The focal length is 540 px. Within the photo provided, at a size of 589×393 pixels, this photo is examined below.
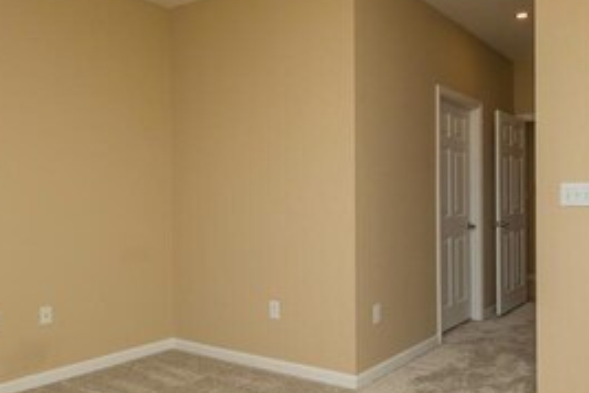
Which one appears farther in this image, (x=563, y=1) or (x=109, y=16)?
(x=109, y=16)

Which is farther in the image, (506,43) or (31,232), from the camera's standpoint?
(506,43)

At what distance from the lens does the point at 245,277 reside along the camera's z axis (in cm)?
397

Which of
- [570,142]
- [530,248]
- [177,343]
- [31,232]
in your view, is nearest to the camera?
[570,142]

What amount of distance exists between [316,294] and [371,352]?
1.69ft

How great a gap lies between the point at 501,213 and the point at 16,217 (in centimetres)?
407

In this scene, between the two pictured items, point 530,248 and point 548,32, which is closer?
point 548,32

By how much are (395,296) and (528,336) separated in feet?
4.70

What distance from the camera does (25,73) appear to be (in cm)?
364

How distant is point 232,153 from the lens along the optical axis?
4.05 m

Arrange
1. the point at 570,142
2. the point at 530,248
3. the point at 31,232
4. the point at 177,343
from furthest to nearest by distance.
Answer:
the point at 530,248 > the point at 177,343 > the point at 31,232 > the point at 570,142

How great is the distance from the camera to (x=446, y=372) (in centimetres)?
357

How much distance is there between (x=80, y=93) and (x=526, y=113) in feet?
14.6

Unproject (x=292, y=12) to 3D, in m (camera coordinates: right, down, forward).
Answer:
(0.02, -1.25, 3.68)

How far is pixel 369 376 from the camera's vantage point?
3.44 m

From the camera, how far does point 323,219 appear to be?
351cm

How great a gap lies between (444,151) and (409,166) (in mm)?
716

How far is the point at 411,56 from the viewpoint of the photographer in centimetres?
393

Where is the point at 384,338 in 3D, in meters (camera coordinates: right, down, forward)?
(0.64, 0.97, 3.63)

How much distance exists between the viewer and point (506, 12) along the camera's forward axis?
13.8 ft

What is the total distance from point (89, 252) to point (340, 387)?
6.47 feet

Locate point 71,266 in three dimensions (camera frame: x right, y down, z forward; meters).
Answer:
(-1.46, 0.47, 3.87)

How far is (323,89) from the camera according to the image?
350 cm
